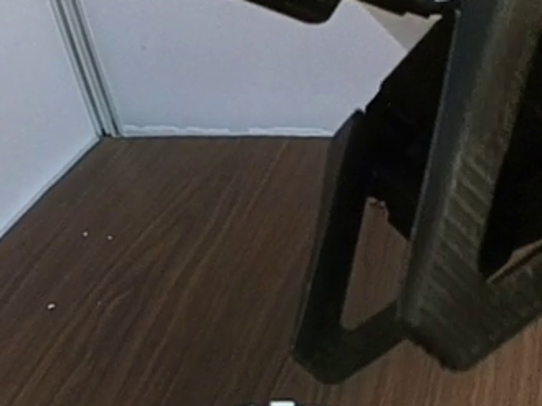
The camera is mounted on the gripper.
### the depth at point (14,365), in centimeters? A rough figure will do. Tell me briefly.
Point (14,365) appears at a camera distance of 45 centimeters.

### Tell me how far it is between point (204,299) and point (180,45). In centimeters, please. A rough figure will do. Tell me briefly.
Straight-line distance, point (204,299) to point (180,45): 41 centimeters.

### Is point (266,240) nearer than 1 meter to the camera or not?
yes

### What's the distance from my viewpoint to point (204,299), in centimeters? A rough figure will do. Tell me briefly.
In this image, the depth of point (204,299) is roughly 48 centimeters.

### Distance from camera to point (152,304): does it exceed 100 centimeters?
no

